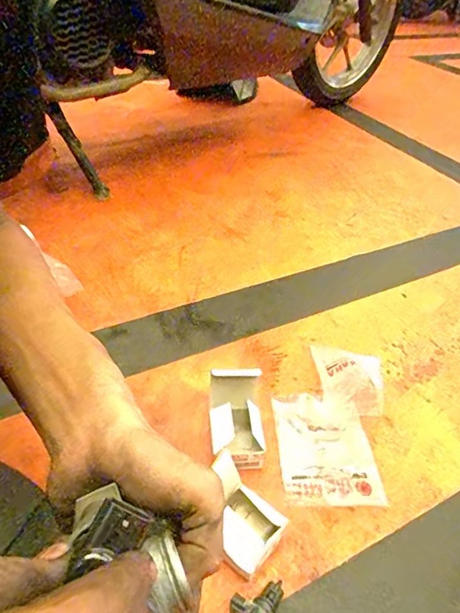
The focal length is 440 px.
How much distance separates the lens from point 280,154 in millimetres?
1122

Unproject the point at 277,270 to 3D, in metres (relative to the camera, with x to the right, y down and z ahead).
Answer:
(0.082, -0.062, 0.770)

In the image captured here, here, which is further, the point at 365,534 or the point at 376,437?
the point at 376,437

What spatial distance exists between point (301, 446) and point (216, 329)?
0.739ft

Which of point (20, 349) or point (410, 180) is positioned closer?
point (20, 349)

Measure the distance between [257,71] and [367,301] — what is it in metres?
0.618

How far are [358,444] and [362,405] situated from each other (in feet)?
0.170

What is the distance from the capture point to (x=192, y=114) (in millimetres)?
1359

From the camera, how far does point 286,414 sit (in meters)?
0.543

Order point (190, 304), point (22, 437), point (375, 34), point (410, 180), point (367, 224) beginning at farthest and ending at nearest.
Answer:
1. point (375, 34)
2. point (410, 180)
3. point (367, 224)
4. point (190, 304)
5. point (22, 437)

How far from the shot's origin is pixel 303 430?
0.529 meters

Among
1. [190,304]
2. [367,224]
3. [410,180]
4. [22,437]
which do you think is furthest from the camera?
[410,180]

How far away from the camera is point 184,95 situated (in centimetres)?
138.4

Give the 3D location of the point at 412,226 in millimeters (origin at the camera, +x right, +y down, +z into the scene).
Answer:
(366, -160, 888)

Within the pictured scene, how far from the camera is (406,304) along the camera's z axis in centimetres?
71.7

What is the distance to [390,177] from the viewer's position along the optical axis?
1058mm

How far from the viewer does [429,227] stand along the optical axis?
2.901ft

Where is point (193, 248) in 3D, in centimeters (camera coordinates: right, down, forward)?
(-6.8, -10.6, 81.0)

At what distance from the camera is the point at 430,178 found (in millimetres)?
1032

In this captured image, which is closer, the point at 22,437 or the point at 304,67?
the point at 22,437

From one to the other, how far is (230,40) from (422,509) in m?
0.925

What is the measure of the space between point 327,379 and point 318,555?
0.213m

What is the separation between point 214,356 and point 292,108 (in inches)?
42.18
